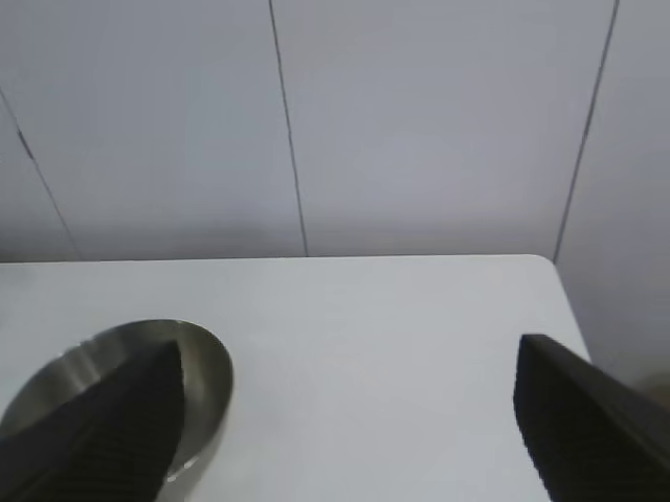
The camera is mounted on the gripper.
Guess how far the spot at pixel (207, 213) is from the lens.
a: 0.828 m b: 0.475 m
a
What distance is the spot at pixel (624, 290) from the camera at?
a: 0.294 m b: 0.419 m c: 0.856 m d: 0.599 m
c
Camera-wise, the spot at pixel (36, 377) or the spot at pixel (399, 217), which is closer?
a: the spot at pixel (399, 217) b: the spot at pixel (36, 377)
b
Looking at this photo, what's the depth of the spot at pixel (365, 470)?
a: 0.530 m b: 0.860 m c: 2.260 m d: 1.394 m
a
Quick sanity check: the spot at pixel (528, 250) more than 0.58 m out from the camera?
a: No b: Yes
b
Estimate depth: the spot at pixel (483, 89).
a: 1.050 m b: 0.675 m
b
